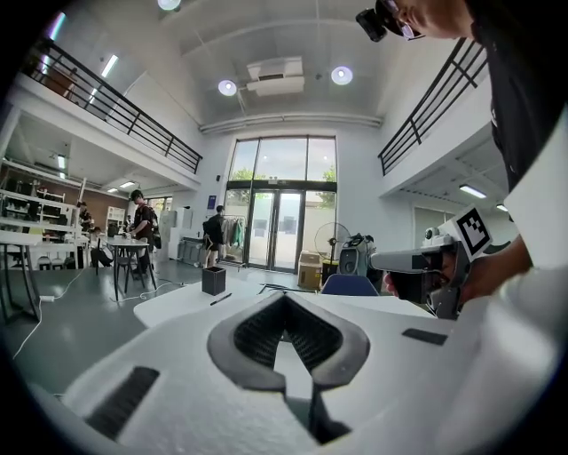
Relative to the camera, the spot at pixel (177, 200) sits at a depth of 4.2 m.
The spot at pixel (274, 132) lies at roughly 4.1 m from the camera.
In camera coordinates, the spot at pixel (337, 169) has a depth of 3.7 m.
